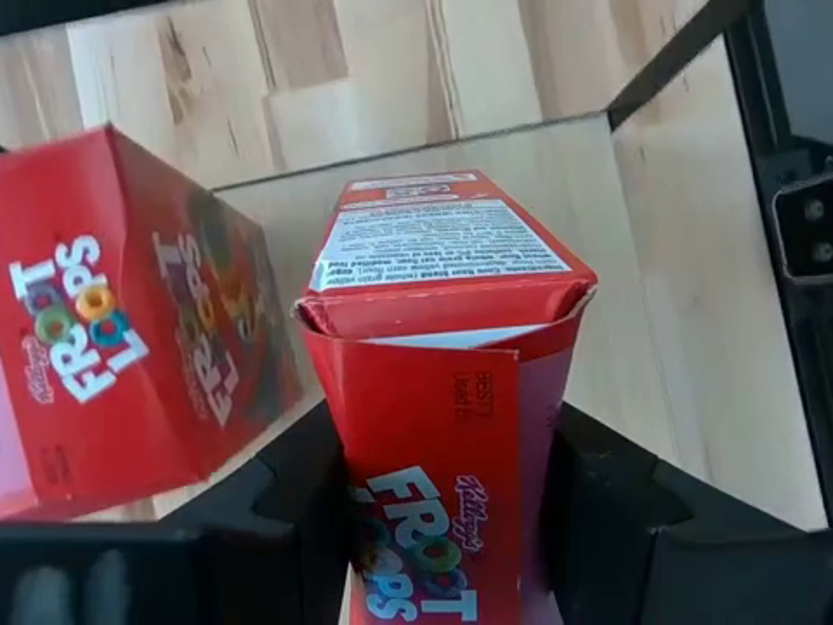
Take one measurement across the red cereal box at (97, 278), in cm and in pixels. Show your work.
True span ≈ 6.8 cm
Edges: (64, 142), (151, 494)
Apparent span = sqrt((151 - 64)^2 + (494 - 142)^2) = 363 px
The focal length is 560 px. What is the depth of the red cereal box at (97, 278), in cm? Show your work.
Distance from the camera = focal length * true span / apparent span = 560 * 6.8 / 363 = 10.5 cm
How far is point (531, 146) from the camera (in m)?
0.227
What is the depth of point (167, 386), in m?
0.105
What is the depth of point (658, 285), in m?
0.269
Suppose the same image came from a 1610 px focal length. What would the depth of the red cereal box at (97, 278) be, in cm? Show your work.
Distance from the camera = focal length * true span / apparent span = 1610 * 6.8 / 363 = 30.2 cm
